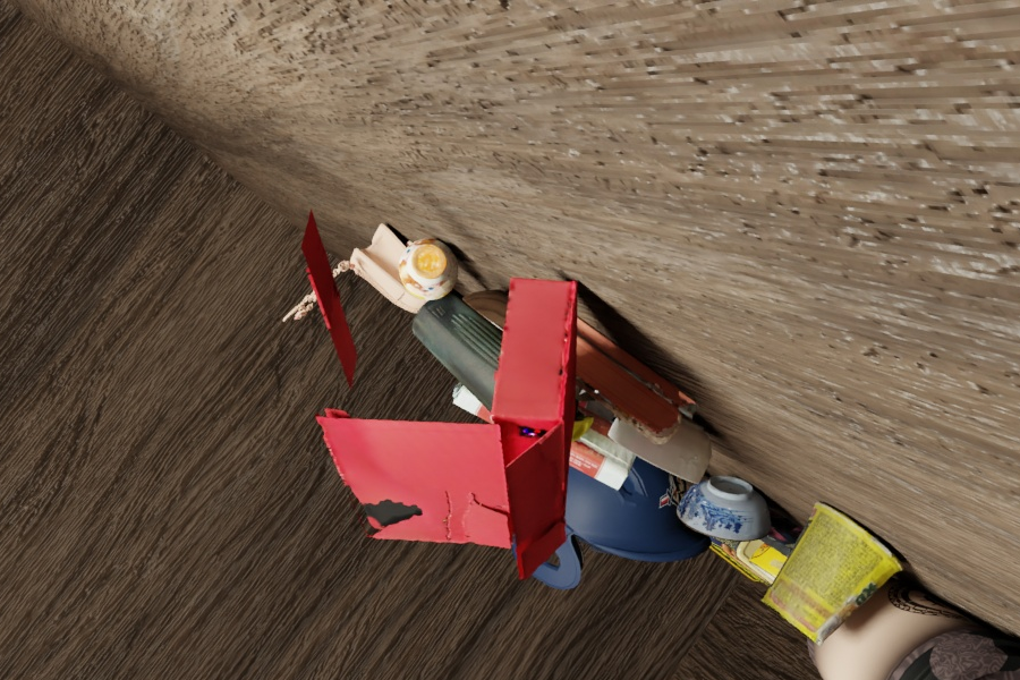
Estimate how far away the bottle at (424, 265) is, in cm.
110.6
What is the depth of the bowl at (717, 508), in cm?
121.3
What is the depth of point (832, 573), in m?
0.92
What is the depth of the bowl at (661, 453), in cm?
103.8
